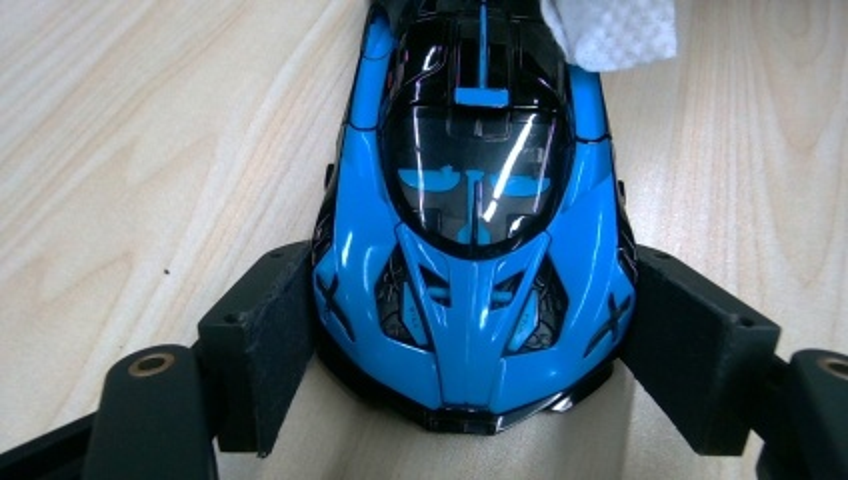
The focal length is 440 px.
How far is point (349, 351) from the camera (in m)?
0.078
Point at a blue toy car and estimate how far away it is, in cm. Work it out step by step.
Position in the image: (475, 247)
Opposite edges: (321, 217), (625, 217)
Size in the image = 625 - 321 = 304 px
Actual size: about 5.8 cm
Depth = focal length * actual size / size in the image = 440 * 5.8 / 304 = 8.4 cm
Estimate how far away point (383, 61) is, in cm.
9.5
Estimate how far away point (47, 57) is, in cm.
14.6
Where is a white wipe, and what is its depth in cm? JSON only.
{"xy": [613, 35], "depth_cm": 9.8}
